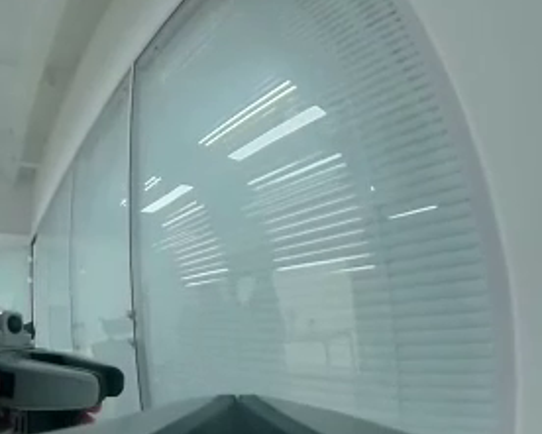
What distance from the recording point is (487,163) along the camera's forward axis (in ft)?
1.37

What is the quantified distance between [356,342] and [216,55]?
982mm

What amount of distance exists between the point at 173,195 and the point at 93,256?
87.6cm

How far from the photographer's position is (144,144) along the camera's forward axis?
48.92 inches

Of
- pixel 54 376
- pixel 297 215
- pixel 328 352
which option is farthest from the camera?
pixel 297 215

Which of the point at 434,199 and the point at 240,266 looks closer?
the point at 434,199

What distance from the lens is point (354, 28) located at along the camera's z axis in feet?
2.05

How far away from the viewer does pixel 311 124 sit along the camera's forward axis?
0.66 metres

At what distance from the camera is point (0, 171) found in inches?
164.96

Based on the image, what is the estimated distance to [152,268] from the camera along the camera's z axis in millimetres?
1019

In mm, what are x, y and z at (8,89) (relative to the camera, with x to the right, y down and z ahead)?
(-3336, -1795, 2899)

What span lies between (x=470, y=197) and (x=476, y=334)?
0.685ft

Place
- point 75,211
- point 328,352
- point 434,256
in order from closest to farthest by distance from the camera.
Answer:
point 434,256 → point 328,352 → point 75,211

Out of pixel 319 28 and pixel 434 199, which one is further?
pixel 319 28

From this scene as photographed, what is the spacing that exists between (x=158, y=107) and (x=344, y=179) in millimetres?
969

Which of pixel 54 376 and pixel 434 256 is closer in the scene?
pixel 54 376

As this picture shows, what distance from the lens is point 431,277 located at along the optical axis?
45.4cm

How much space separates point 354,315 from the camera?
0.52 m

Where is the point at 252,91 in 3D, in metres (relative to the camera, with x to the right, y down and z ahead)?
(-0.047, -0.356, 0.817)

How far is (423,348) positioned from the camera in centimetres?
43.4

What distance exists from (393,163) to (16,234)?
19.898 feet

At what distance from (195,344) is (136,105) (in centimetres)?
121.7

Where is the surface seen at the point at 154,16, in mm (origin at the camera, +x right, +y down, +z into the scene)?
(-631, -1168, 1474)
